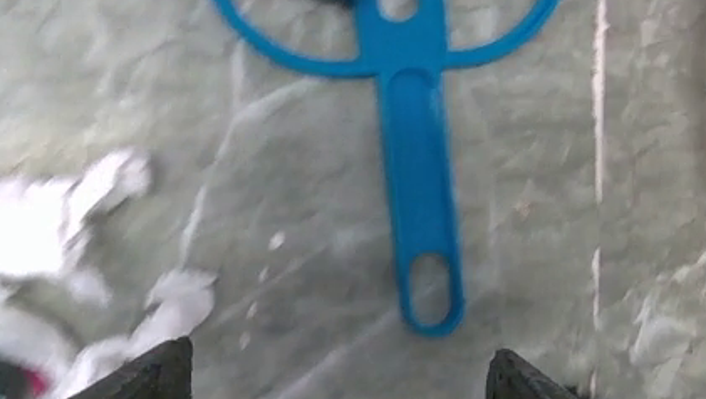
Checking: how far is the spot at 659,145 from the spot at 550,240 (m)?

0.048 m.

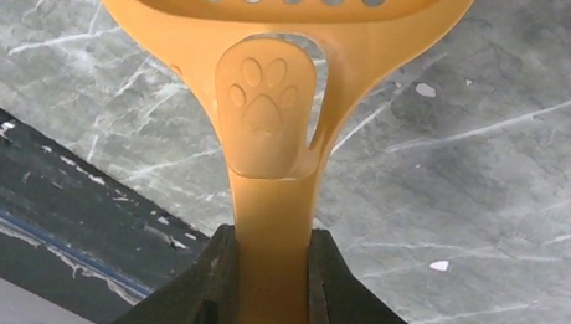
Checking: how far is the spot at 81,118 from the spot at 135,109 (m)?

0.026 m.

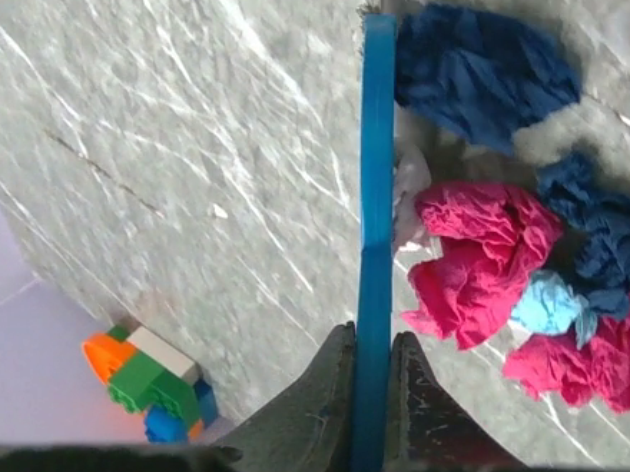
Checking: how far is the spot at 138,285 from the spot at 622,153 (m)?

0.424 m.

